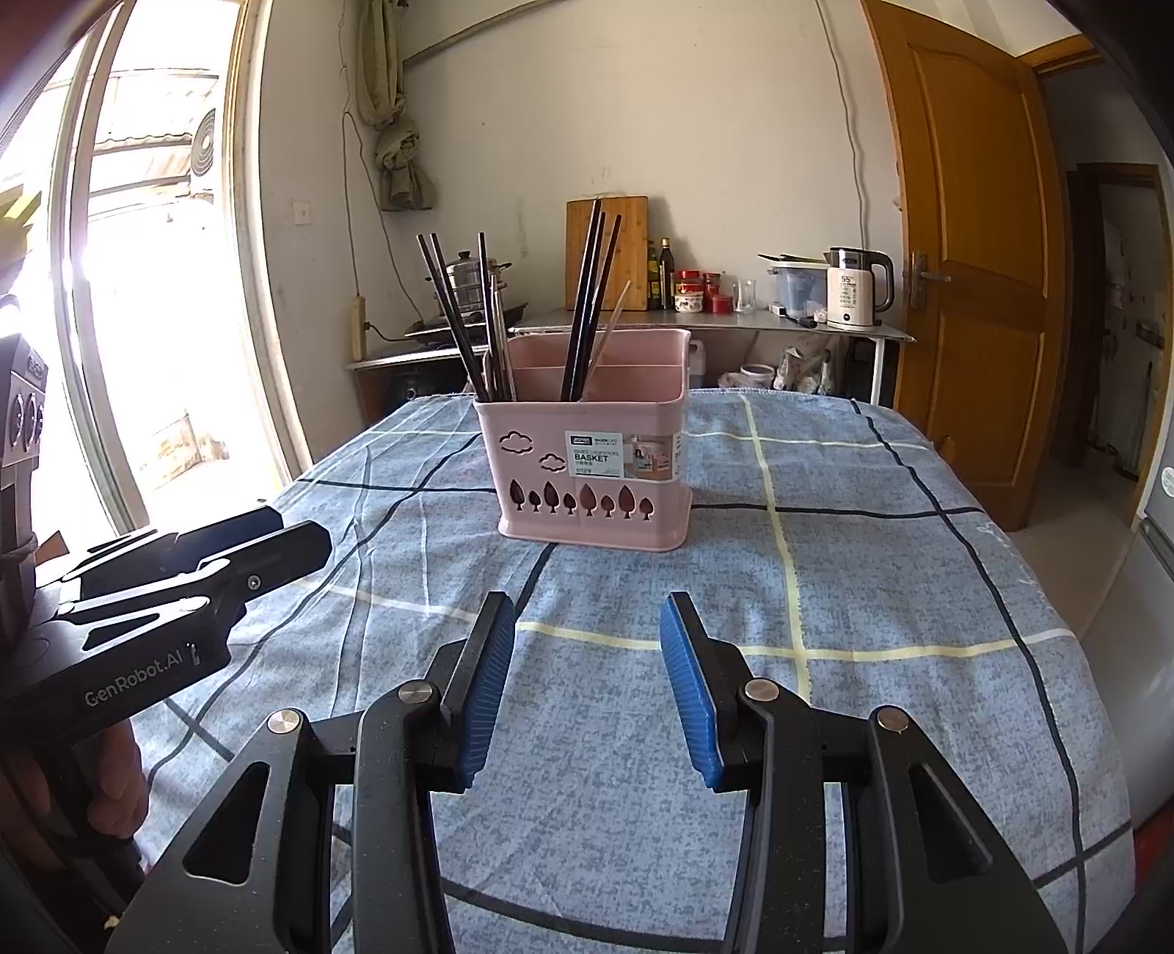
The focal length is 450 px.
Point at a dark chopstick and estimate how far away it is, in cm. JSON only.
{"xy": [442, 286], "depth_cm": 27.6}
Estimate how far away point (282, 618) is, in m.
0.270
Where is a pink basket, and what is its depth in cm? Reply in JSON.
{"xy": [588, 472], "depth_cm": 30.9}
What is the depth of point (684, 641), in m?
0.096
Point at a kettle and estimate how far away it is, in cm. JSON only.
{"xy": [853, 306], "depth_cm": 100.9}
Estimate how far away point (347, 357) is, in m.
1.402
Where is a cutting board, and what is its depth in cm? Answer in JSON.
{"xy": [629, 263], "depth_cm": 145.7}
